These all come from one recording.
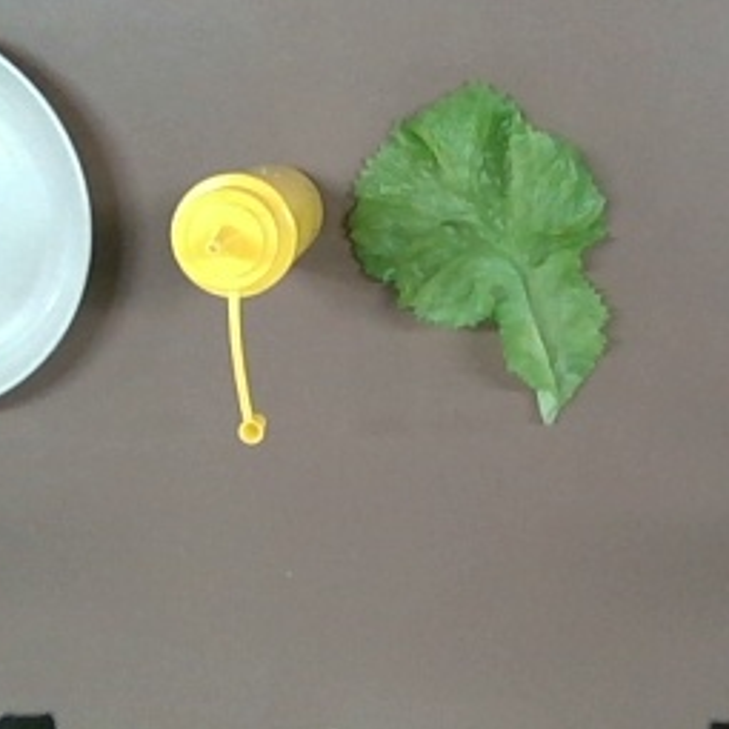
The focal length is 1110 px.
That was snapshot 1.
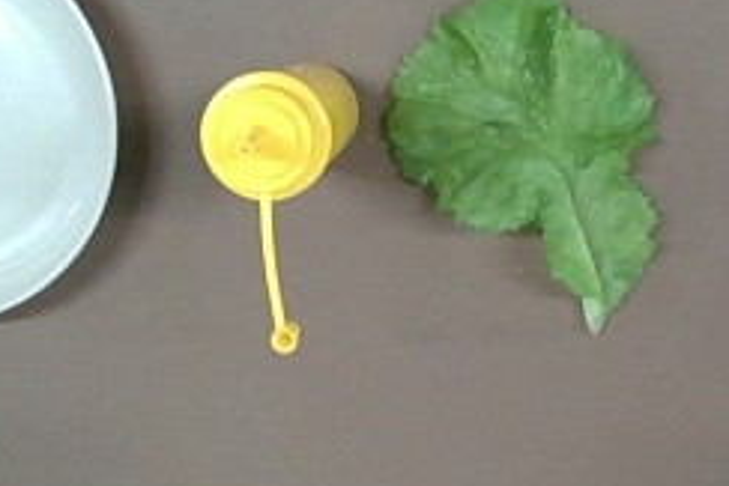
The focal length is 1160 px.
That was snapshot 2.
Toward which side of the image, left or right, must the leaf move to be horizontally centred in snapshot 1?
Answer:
left
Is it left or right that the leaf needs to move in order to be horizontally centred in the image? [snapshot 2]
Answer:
left
